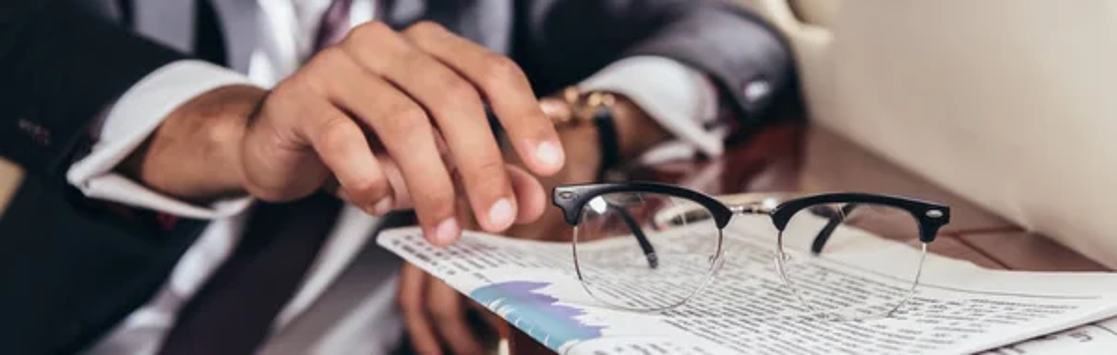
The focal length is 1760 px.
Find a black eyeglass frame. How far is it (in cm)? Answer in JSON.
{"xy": [726, 212], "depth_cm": 60.4}
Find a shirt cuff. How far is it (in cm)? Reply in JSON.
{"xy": [140, 129], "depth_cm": 72.5}
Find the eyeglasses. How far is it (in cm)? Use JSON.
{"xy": [691, 242], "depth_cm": 67.7}
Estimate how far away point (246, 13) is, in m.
0.842
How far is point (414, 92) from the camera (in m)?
0.644
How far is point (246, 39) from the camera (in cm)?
84.6
